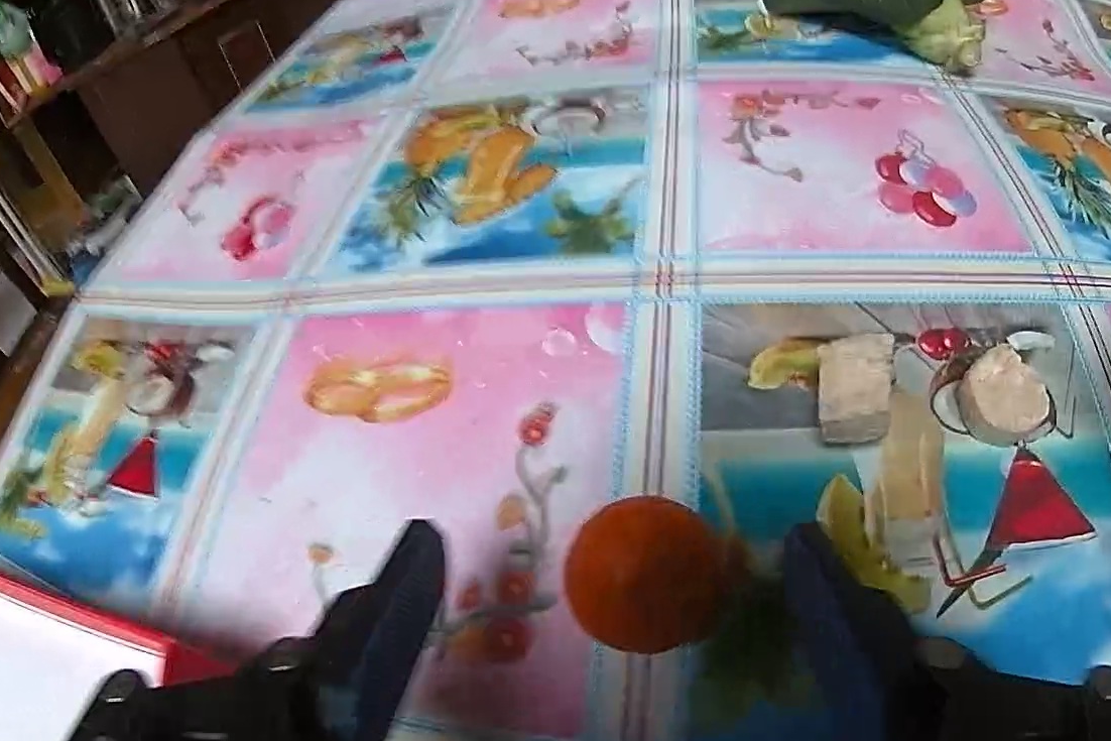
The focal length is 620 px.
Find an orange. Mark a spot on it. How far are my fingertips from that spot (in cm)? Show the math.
Where the fingertips would meet: at (613, 529), depth ≈ 13.1 cm
Orange: at (647, 574), depth ≈ 11.5 cm
Forward = object depth - fingertip depth = 11.5 - 13.1 = -1.6 cm
Right of the fingertips ≈ 0.7 cm
Down from the fingertips ≈ 0.5 cm
Distance = √(forward² + right² + down²) = √((-1.6)² + 0.7² + 0.5²) = 1.8 cm
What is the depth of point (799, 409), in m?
0.16
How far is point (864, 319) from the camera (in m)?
0.18
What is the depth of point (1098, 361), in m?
0.15
